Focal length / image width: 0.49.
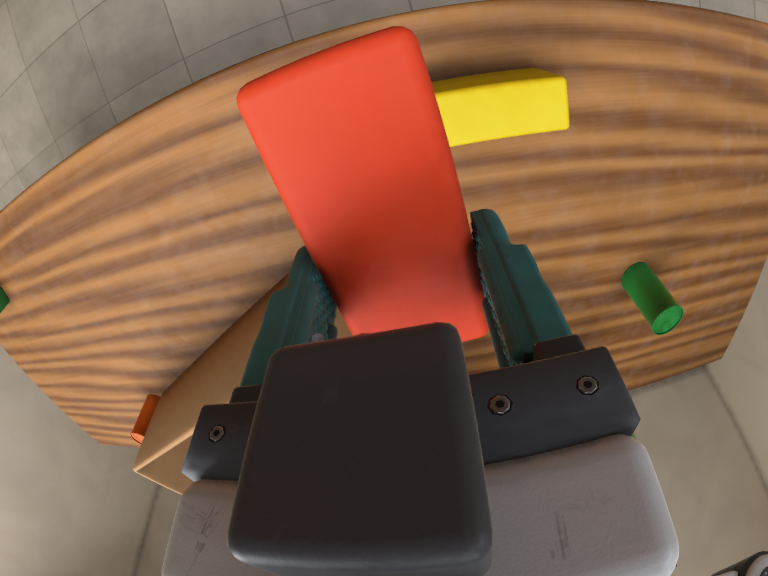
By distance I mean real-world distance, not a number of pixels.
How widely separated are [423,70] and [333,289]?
0.086 m

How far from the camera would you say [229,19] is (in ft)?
2.835

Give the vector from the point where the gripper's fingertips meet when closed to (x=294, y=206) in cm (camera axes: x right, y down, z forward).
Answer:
(-3.7, -1.3, -3.5)

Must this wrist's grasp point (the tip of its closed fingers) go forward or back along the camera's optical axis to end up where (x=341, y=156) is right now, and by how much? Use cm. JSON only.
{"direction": "back", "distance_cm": 4.6}

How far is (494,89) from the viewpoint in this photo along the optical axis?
12.63 inches

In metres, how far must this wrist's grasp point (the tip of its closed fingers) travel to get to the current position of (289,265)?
0.430

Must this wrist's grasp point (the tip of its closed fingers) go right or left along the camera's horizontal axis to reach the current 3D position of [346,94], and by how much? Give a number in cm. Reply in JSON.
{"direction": "left", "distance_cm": 1.8}

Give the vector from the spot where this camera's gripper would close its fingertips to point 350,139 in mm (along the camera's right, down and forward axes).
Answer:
(-17, -31, -49)

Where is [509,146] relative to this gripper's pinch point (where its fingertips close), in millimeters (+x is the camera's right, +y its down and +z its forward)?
(156, -169, 286)

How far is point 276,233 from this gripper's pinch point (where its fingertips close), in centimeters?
40.7

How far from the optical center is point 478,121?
0.342 meters

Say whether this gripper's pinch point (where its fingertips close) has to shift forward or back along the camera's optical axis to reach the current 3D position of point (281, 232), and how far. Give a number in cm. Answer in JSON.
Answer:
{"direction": "forward", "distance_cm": 36.6}

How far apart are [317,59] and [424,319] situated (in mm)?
105

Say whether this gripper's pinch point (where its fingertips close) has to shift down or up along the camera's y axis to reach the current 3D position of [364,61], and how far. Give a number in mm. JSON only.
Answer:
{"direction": "up", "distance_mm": 50}

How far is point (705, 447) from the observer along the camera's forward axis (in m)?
1.559

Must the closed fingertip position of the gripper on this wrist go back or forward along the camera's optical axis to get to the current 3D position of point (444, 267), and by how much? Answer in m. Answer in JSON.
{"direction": "back", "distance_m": 0.020}

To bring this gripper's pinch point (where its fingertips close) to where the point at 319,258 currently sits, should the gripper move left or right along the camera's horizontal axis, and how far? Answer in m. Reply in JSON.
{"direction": "left", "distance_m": 0.030}

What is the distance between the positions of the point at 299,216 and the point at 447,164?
53 mm

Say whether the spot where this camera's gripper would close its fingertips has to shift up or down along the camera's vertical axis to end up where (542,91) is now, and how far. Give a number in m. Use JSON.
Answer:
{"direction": "up", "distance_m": 0.183}

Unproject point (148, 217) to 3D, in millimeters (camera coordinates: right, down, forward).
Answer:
(-368, -110, 500)
